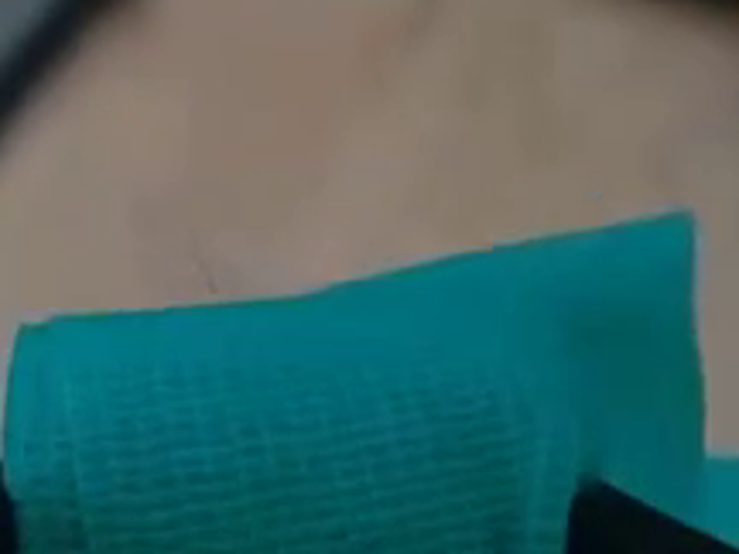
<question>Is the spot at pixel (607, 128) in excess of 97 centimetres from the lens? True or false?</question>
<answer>false</answer>
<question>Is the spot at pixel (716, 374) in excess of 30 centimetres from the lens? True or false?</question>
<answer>true</answer>
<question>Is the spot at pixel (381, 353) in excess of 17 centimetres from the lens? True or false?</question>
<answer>false</answer>
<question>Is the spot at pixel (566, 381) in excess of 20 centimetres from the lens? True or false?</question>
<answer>false</answer>
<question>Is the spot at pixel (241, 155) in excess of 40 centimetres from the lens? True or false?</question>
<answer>true</answer>
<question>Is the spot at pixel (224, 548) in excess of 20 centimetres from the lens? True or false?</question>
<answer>false</answer>
